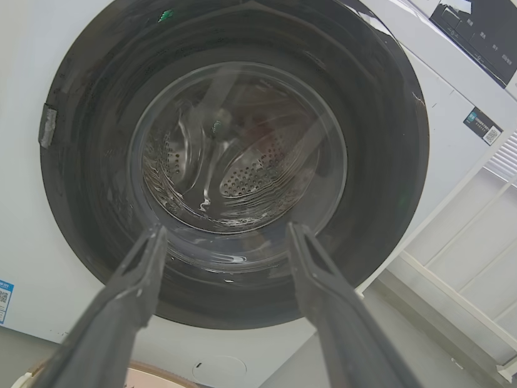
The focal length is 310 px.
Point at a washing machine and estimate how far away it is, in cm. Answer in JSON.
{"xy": [216, 117], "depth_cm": 44.3}
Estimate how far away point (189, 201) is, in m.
0.519
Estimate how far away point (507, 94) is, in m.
0.409
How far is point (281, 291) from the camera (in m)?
0.497
